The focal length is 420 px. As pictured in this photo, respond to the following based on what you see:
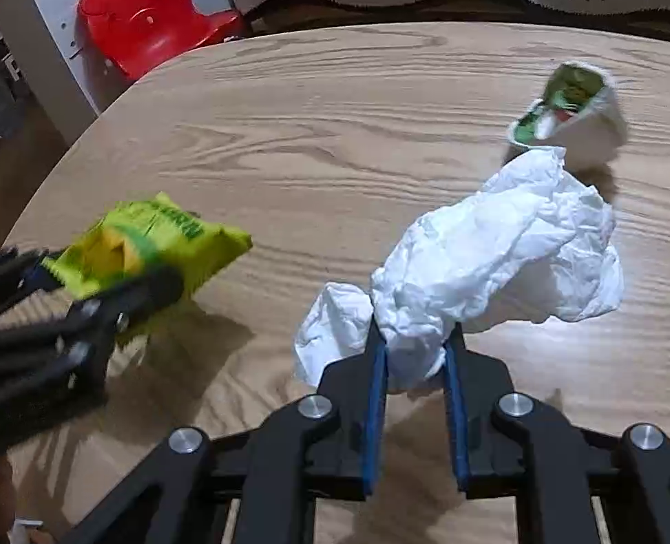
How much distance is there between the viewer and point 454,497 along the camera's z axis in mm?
155

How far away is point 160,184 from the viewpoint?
335 millimetres

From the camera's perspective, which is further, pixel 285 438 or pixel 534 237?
pixel 534 237

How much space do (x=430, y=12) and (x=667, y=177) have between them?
690mm

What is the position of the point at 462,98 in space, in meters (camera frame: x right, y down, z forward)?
(0.093, -0.129, 0.286)

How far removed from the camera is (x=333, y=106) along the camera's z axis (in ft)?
1.062

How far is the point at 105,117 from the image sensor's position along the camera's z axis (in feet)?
1.556

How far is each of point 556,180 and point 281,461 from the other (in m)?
0.105

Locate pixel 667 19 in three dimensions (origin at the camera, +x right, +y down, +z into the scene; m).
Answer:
(0.595, -0.458, 0.488)

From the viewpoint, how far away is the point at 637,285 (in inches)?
6.81

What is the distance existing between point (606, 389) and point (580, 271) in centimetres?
8.8

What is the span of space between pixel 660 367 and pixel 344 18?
90.1cm

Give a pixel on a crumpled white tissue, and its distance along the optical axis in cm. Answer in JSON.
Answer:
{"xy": [503, 254], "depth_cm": 9.9}

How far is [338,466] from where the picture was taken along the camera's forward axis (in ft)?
0.233

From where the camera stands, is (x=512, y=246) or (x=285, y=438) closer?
(x=285, y=438)

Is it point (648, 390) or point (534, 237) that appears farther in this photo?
point (648, 390)

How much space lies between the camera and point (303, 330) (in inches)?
6.03

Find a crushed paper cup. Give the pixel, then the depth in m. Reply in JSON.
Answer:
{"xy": [578, 116], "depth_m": 0.167}

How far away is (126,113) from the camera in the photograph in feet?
1.486
